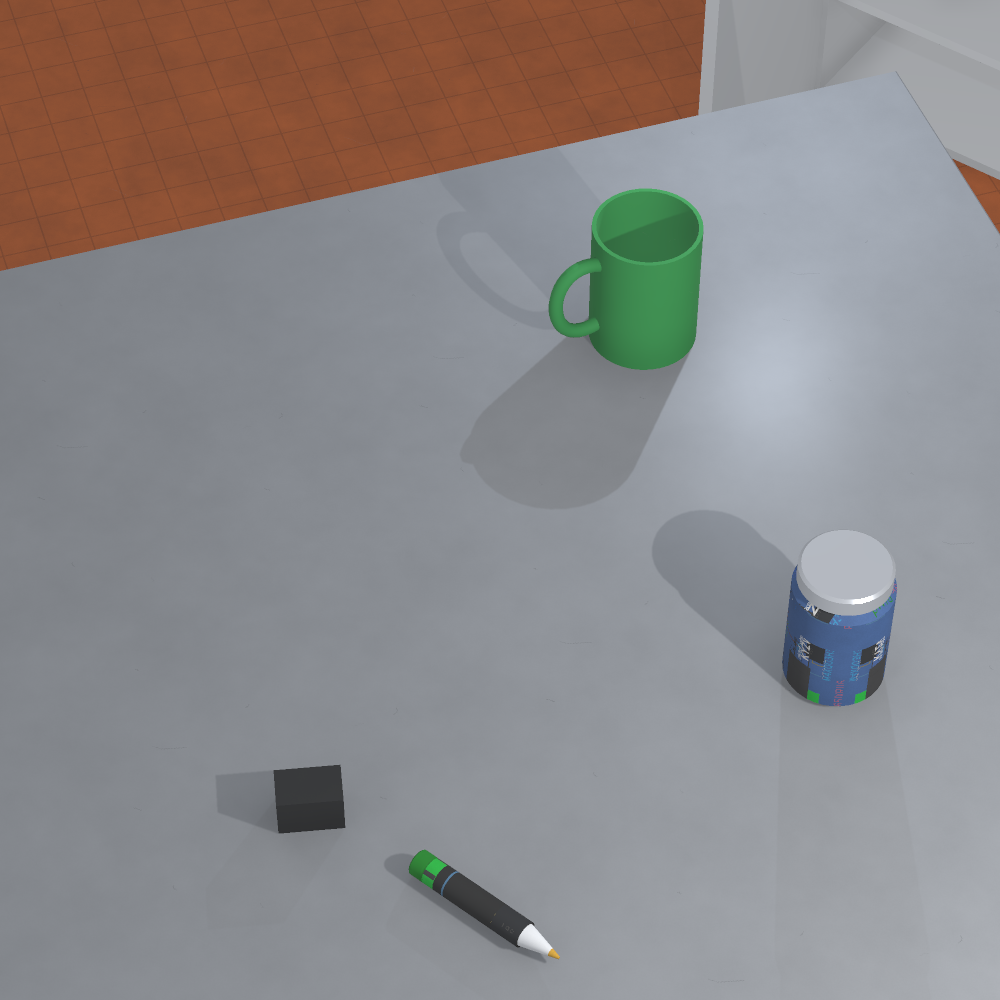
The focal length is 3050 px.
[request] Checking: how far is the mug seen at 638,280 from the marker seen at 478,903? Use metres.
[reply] ~0.47 m
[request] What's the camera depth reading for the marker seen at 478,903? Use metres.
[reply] ~1.81 m
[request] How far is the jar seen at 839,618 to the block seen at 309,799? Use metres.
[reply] ~0.34 m
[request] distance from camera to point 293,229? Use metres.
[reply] ~2.22 m
